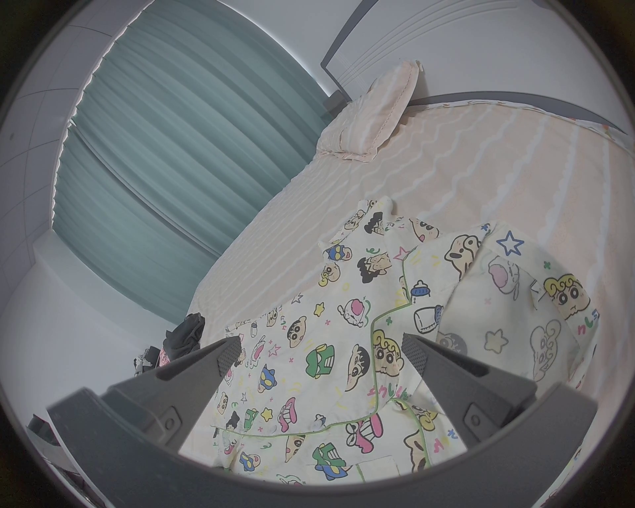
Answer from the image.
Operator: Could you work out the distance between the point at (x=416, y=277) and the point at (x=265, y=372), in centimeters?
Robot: My estimate is 27.3 cm.
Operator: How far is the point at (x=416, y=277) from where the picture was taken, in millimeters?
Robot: That's 163 mm.
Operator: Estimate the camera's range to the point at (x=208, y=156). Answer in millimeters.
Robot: It's roughly 1114 mm from the lens.
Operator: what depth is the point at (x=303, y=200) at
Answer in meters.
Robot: Around 0.648 m.
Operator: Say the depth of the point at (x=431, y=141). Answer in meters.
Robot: That's 0.309 m.
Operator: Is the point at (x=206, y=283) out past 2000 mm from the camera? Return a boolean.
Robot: false
